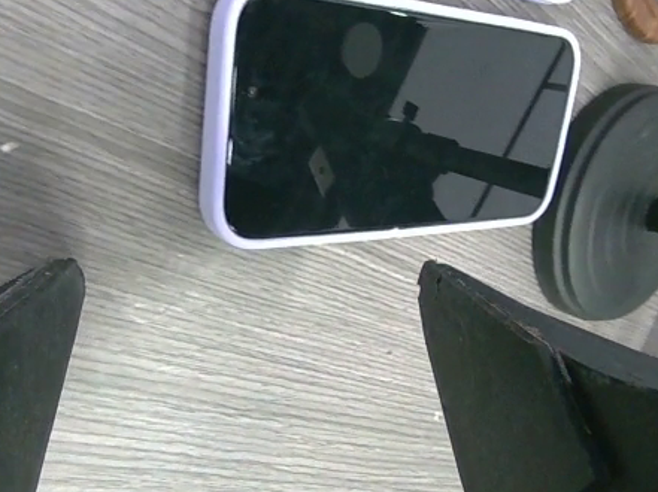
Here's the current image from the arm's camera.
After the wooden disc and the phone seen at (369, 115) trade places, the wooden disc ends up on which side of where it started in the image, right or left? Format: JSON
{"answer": "left"}
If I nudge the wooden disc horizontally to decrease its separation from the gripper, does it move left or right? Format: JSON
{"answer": "left"}
